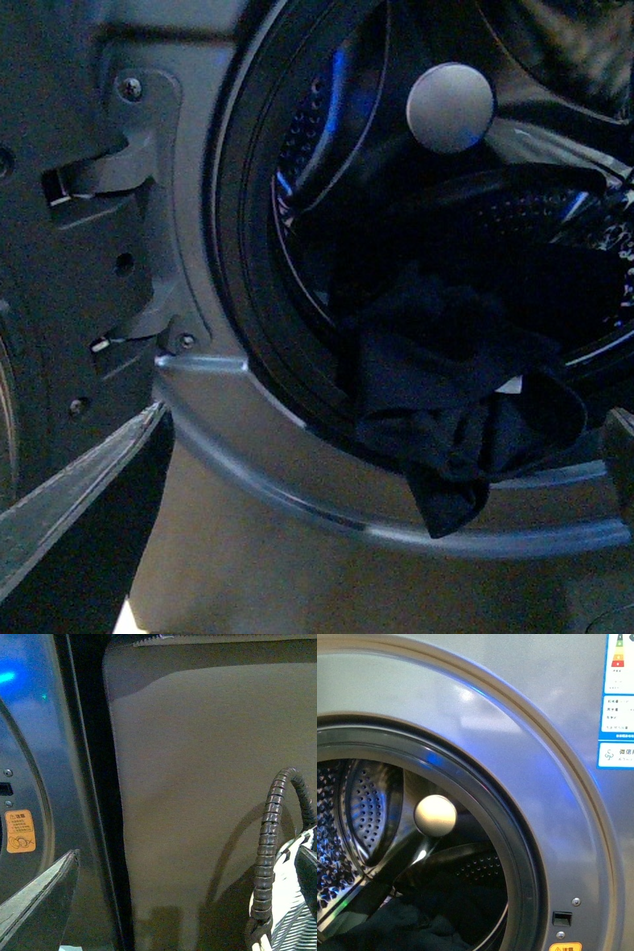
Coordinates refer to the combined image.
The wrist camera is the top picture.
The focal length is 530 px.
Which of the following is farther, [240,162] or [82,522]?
[240,162]

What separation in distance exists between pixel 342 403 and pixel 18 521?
1.024ft

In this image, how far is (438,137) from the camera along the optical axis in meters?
0.668

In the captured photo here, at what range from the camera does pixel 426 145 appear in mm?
671

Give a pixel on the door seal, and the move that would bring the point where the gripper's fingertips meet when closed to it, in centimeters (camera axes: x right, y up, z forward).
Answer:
[241,304], offset (-5.9, 2.8, 22.3)

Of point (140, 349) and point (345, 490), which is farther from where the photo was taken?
point (345, 490)

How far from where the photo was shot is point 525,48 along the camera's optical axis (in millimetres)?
625

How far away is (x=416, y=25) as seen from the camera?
60.9cm

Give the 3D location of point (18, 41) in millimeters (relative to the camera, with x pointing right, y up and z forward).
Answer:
(-106, 98, 191)

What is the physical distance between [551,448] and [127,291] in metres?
0.293

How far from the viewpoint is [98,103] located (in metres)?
0.227

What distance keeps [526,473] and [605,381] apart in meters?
0.100

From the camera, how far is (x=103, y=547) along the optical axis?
0.076m

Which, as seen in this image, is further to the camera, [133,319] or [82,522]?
[133,319]

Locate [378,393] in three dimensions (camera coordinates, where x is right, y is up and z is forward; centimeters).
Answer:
(4.3, -5.4, 36.6)

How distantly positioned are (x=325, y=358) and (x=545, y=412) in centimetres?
16.5

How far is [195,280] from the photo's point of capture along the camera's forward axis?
0.319 m

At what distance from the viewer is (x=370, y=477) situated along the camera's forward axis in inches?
15.64
